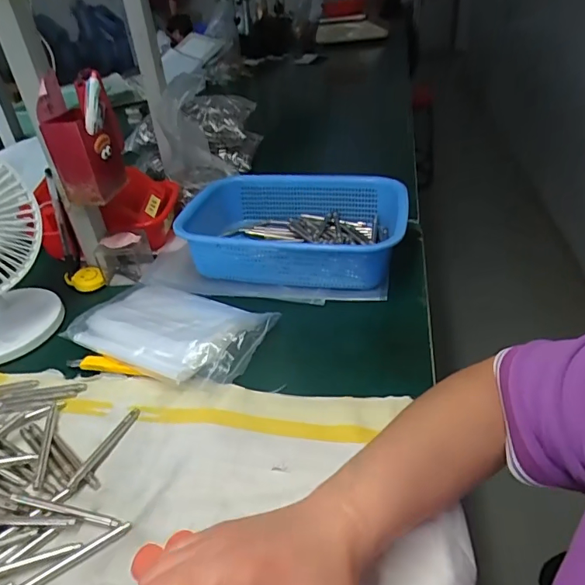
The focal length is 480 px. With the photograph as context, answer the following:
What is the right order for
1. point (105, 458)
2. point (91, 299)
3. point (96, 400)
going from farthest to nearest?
point (91, 299) > point (96, 400) > point (105, 458)

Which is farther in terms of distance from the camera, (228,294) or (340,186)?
(340,186)

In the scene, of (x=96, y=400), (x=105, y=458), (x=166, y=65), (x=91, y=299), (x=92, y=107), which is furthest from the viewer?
(x=166, y=65)

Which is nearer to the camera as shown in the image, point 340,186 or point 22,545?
point 22,545

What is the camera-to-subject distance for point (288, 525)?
271 mm

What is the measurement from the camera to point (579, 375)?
0.971 ft

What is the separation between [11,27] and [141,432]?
0.457 m

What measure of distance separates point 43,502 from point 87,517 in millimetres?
40

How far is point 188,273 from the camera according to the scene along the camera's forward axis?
0.642 metres

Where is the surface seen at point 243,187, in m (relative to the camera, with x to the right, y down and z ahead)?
(-0.075, -0.161, 0.734)

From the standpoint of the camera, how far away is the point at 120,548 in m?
0.355

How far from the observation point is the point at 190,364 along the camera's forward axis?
466 mm

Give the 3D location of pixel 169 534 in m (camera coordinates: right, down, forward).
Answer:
(-0.092, 0.180, 0.357)

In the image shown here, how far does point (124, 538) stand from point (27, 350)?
10.96 inches

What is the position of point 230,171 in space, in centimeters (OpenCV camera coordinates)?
(-11.7, -22.8, 90.0)

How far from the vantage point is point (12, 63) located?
0.544 meters

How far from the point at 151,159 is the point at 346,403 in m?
0.736

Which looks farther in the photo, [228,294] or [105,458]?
[228,294]

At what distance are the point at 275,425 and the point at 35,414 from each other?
240 mm

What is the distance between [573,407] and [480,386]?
0.084 metres

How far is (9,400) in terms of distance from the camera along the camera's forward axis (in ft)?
1.604

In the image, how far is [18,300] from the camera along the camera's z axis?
2.054 ft

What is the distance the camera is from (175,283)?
2.066 ft
